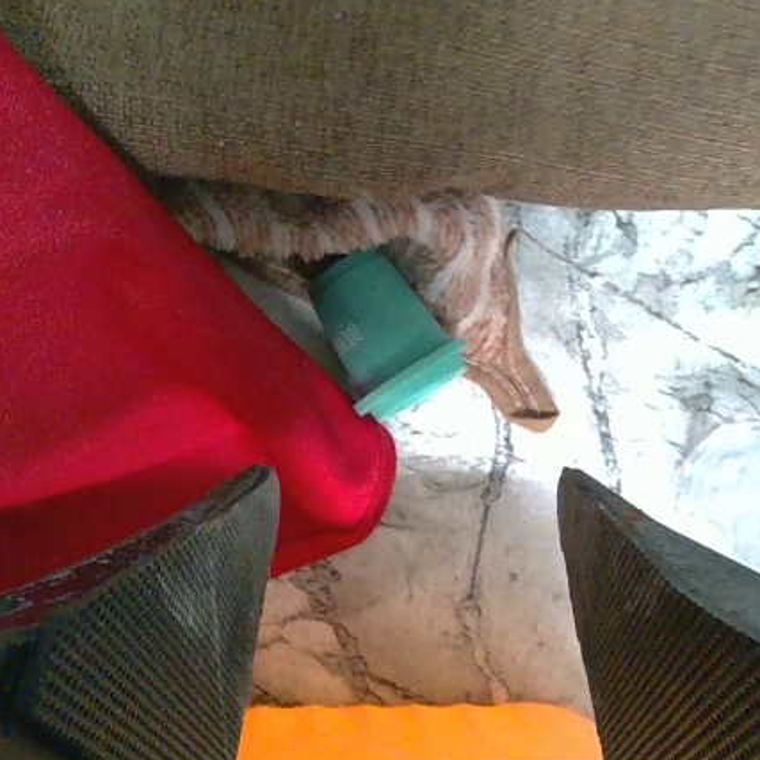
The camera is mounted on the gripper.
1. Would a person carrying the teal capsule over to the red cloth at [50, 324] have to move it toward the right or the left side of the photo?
Left
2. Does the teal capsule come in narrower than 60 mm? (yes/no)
Yes
